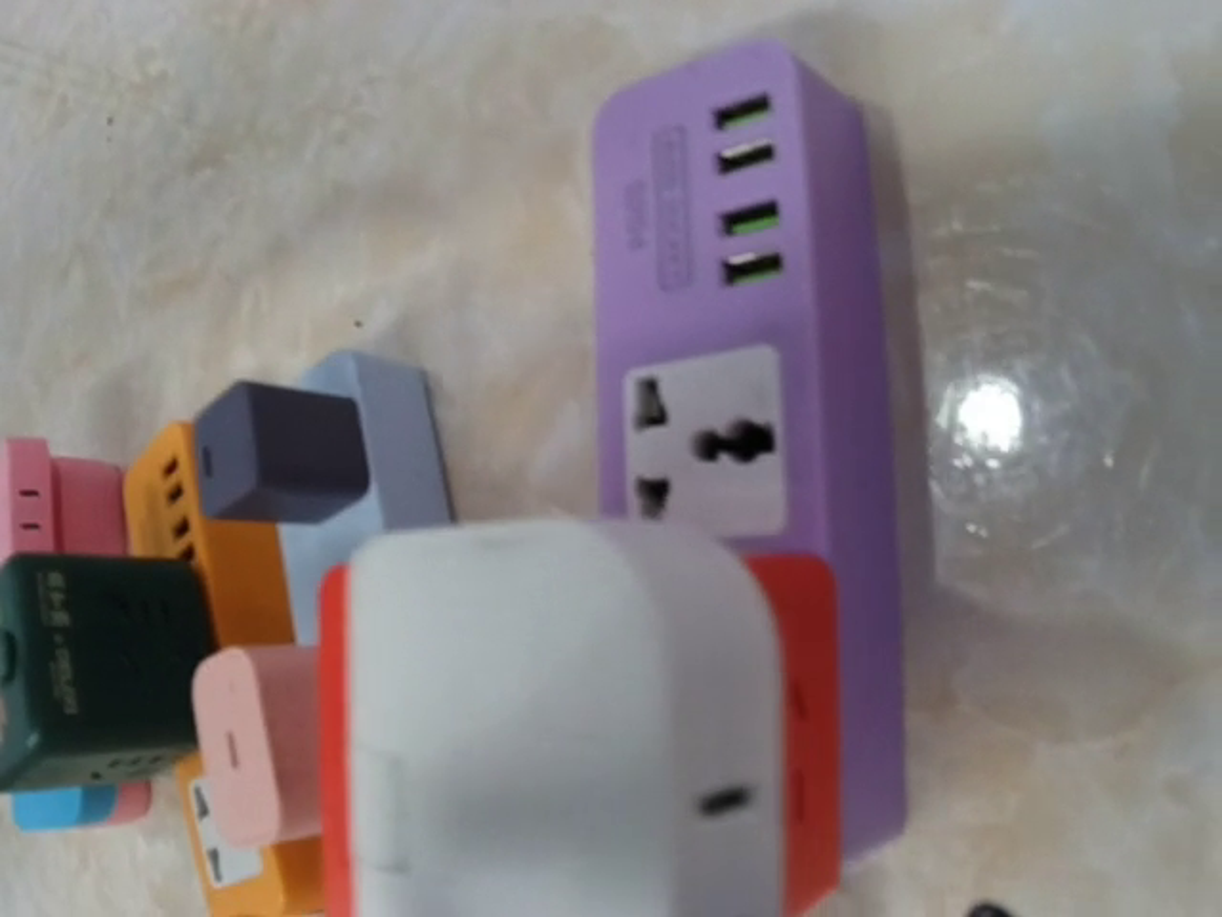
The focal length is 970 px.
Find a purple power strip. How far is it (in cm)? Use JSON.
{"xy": [745, 411], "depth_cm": 17.2}
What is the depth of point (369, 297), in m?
0.291
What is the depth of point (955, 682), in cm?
17.4
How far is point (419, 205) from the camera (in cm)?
28.1
